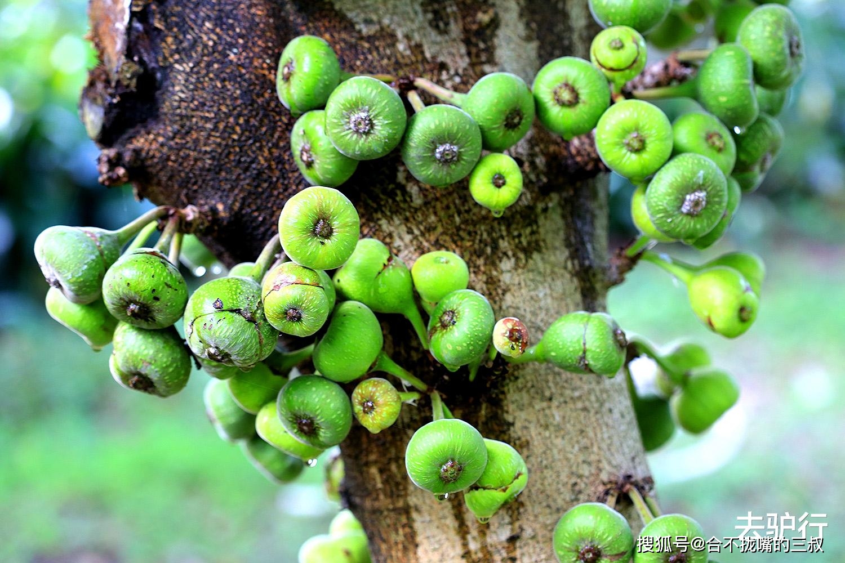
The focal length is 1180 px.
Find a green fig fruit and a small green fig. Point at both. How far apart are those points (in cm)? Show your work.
Green fig fruit: pixel (445, 456), depth ≈ 42.3 cm
Small green fig: pixel (229, 322), depth ≈ 42.3 cm
Gap in the image plane ≈ 9.1 cm
Depth gap = 42.3 - 42.3 = 0.0 cm
Distance = √(gap in the image plane² + depth gap²) = √(9.1² + 0.0²) = 9.1 cm
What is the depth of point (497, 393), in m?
0.480
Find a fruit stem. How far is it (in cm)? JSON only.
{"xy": [667, 91], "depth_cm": 51.4}
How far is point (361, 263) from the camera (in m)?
0.444
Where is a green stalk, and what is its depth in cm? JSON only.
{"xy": [397, 371], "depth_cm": 45.9}
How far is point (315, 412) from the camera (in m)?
0.439
